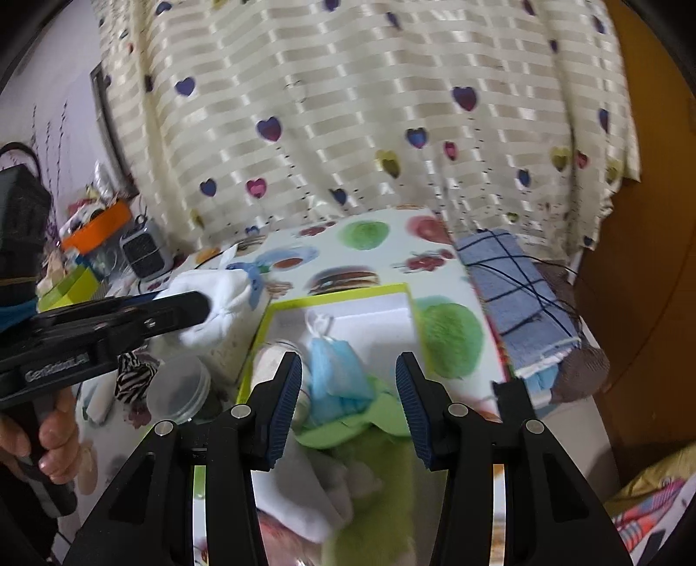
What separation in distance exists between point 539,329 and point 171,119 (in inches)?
36.46

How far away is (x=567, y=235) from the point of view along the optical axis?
61.6 centimetres

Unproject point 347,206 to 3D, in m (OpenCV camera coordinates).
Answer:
(0.004, -0.201, 0.606)

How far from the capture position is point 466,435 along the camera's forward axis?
0.063 m

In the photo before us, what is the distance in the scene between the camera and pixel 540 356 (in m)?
0.386

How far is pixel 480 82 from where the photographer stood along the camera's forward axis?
0.400 meters

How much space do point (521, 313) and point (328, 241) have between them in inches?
15.89

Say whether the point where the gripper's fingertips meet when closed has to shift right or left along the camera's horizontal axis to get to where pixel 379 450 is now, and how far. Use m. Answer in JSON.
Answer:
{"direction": "right", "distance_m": 0.019}

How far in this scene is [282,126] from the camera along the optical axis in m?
0.515

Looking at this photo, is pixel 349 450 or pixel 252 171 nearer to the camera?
pixel 349 450

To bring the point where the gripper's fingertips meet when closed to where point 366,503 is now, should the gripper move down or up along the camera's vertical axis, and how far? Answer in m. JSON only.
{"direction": "down", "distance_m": 0.083}

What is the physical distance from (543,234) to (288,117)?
2.371 ft

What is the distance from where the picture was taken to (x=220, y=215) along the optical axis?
0.596m

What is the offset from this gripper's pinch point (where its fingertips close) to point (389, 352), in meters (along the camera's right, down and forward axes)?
(0.040, 0.020, 0.114)

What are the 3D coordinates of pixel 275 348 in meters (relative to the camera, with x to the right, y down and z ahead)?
(-0.057, 0.045, 0.207)

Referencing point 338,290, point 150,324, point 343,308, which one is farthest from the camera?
point 338,290

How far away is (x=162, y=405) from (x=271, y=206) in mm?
530

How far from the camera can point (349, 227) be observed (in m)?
0.463

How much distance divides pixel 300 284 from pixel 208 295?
0.228 metres

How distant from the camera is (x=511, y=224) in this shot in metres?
0.608

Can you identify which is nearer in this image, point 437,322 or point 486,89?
point 437,322

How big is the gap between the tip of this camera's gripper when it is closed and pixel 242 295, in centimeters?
7.2

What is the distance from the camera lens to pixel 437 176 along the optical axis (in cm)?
53.2

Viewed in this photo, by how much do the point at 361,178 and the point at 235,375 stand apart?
1.646ft

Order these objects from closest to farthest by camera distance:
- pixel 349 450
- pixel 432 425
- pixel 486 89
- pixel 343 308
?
pixel 432 425, pixel 349 450, pixel 343 308, pixel 486 89

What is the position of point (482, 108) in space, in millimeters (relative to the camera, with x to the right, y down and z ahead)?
(307, -415, 441)
